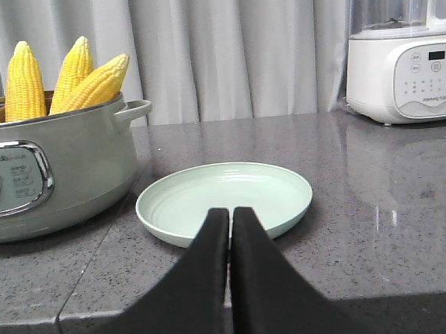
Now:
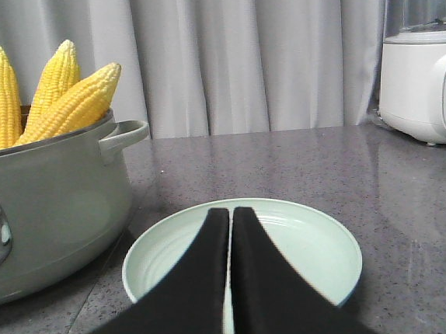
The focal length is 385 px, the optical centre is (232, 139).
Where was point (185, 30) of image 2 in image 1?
[177, 28]
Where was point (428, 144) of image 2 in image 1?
[384, 125]
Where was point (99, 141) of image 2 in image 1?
[114, 114]
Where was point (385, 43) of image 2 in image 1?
[350, 39]
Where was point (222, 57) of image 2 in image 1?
[210, 52]
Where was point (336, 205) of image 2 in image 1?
[302, 169]
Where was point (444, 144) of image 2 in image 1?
[397, 124]
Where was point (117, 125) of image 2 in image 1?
[126, 104]
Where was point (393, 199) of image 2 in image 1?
[348, 164]
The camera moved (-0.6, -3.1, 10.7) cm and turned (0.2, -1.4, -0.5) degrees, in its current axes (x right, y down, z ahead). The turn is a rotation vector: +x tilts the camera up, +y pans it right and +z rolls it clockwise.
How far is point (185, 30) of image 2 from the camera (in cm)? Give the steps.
Same point in image 1: (177, 28)
Lens distortion: small
Corrected for the turn = (177, 28) rotated by (-0.2, 1.4, 0.5) degrees = (188, 29)
Shift in x = 188 − 185 = 3 px, too small to triangulate
Estimated depth ≈ 74.6 cm
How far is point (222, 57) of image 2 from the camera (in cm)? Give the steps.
Same point in image 1: (210, 52)
Lens distortion: small
Corrected for the turn = (210, 52) rotated by (-0.2, 1.4, 0.5) degrees = (220, 53)
Shift in y = 53 − 57 = -4 px, too small to triangulate
Estimated depth ≈ 78.4 cm
